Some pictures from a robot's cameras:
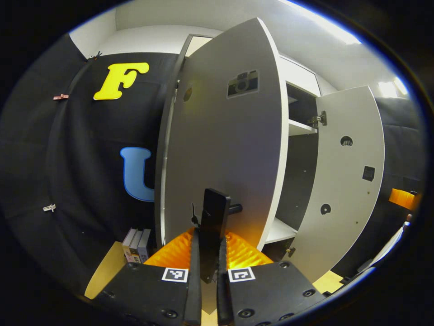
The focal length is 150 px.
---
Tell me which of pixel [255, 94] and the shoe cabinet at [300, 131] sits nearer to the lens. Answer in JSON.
{"value": "pixel [255, 94]"}
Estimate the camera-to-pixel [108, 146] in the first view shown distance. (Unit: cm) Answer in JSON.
{"value_cm": 50.6}
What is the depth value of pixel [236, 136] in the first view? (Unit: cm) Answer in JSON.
{"value_cm": 15.4}
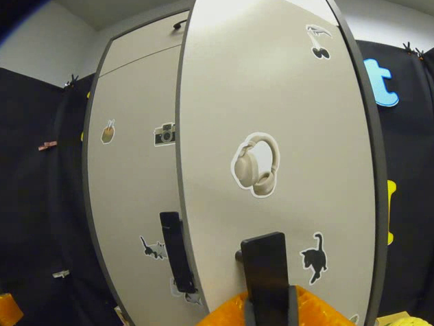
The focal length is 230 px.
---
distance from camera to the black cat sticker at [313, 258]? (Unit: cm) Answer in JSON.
{"value_cm": 13.8}
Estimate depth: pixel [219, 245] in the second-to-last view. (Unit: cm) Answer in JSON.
{"value_cm": 10.4}
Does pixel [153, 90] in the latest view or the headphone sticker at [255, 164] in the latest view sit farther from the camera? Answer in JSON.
{"value": "pixel [153, 90] in the latest view"}
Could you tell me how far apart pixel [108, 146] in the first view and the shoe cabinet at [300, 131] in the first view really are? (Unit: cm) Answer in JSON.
{"value_cm": 79.3}
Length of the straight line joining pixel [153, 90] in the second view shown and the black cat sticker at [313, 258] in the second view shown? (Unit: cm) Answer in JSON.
{"value_cm": 26.7}
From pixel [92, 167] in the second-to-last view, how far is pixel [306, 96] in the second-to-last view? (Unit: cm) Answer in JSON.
{"value_cm": 96.8}
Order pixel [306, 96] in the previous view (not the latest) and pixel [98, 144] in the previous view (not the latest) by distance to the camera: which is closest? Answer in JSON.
{"value": "pixel [306, 96] in the previous view (not the latest)"}
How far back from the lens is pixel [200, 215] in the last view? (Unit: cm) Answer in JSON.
{"value_cm": 12.1}
